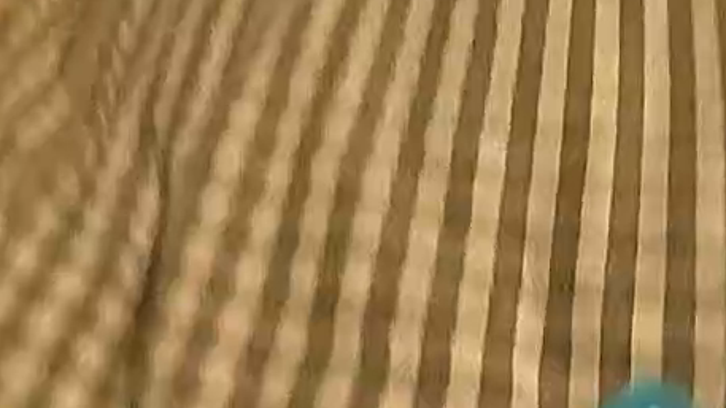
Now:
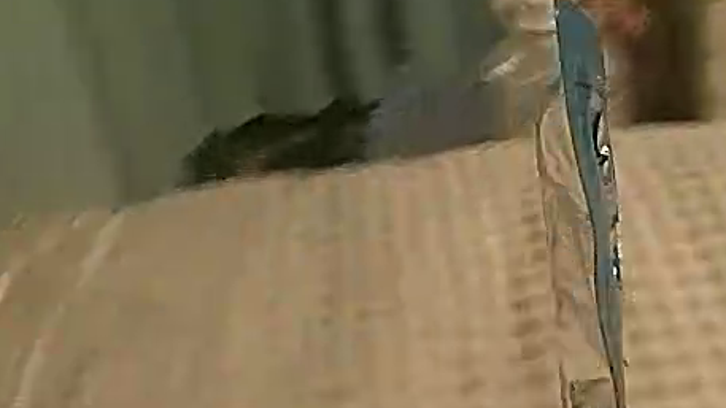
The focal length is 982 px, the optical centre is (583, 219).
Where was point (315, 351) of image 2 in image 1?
out of view
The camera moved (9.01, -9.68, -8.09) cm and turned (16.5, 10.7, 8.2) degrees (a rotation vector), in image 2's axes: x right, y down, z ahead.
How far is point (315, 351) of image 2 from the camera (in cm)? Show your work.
Same point in image 1: out of view, so can't triangulate
Estimated depth ≈ 52.4 cm
